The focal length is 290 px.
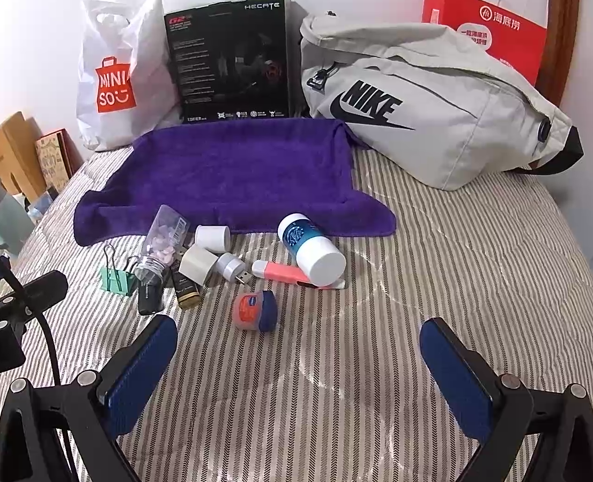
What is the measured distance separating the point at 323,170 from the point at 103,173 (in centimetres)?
39.8

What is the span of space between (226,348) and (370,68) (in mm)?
403

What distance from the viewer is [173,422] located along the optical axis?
181 mm

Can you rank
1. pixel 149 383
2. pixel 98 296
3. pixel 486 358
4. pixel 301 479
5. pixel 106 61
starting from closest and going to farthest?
pixel 149 383, pixel 301 479, pixel 486 358, pixel 98 296, pixel 106 61

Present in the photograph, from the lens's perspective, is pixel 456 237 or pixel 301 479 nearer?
pixel 301 479

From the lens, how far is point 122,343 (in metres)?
0.225

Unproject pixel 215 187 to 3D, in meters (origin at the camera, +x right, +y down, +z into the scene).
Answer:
(-0.108, -0.070, 0.364)

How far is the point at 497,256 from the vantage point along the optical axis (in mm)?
276

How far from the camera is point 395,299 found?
0.254 meters

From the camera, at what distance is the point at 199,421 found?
0.184 m

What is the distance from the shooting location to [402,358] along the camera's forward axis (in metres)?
0.213

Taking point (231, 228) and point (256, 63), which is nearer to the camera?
point (231, 228)

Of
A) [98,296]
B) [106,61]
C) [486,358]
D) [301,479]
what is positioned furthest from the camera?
[106,61]

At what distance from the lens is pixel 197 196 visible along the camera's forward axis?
0.355 metres

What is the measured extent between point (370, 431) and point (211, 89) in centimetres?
54.2

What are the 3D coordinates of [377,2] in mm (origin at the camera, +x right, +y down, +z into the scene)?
(146, -433, 368)

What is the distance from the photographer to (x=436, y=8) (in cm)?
30.2

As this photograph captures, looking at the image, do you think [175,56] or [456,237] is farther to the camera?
[175,56]

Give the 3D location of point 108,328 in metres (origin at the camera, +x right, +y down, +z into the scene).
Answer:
(-0.192, 0.090, 0.236)

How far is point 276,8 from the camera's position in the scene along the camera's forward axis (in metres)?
0.334

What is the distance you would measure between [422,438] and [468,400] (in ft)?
0.496

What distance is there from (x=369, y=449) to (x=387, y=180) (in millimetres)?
320

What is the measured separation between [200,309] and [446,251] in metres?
0.264
